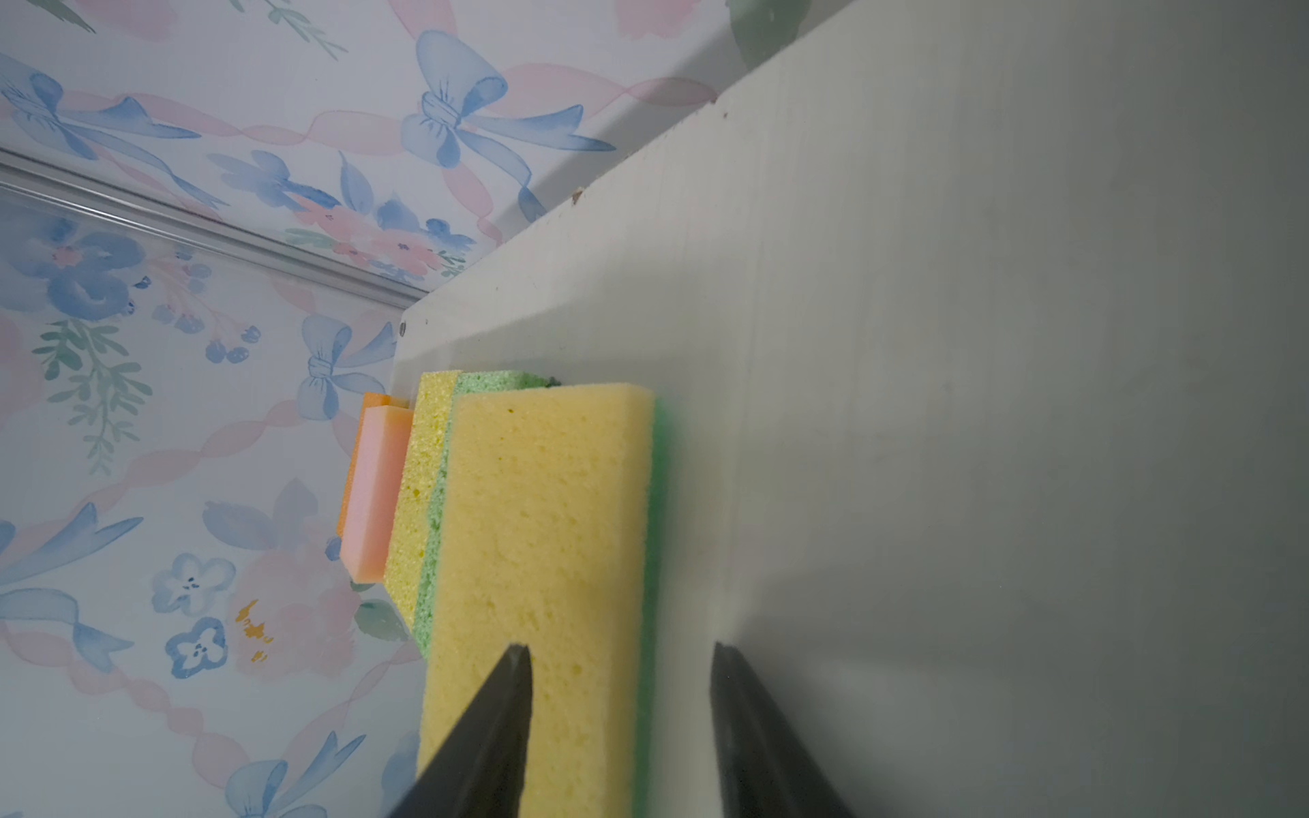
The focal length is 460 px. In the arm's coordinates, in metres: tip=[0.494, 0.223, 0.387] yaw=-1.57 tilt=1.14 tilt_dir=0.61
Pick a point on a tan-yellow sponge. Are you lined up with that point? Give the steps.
Tan-yellow sponge: at (547, 489)
Where the gripper would land, going straight down: (689, 661)
Offset right in the image ≈ -0.021 m
Offset up in the image ≈ 0.038 m
Image right, in the arm's axes = (cos(yaw), sin(yaw)) = (cos(-1.57), sin(-1.57)) = (0.001, -1.000)
Image up, in the arm's axes = (-sin(yaw), cos(yaw)) = (1.000, 0.001)
Move = offset right * image right + offset up * image up = -0.021 * (0.001, -1.000) + 0.038 * (1.000, 0.001) = (0.038, 0.021) m
New position = tip + move = (0.494, 0.223) + (0.038, 0.021) = (0.532, 0.244) m
Distance to move = sqrt(0.038^2 + 0.021^2) = 0.043 m
Lined up (within 0.02 m)? 0.043 >= 0.02, so no
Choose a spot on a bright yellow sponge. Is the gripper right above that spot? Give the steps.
Bright yellow sponge: at (438, 382)
Where the gripper would land, going straight down: (689, 661)
Offset right in the image ≈ -0.156 m
Offset up in the image ≈ 0.118 m
Image right, in the arm's axes = (cos(yaw), sin(yaw)) = (cos(-1.57), sin(-1.57)) = (0.001, -1.000)
Image up, in the arm's axes = (-sin(yaw), cos(yaw)) = (1.000, 0.001)
Move = offset right * image right + offset up * image up = -0.156 * (0.001, -1.000) + 0.118 * (1.000, 0.001) = (0.118, 0.156) m
New position = tip + move = (0.494, 0.223) + (0.118, 0.156) = (0.612, 0.379) m
Distance to move = sqrt(0.118^2 + 0.156^2) = 0.196 m
Lined up (within 0.02 m)? 0.196 >= 0.02, so no
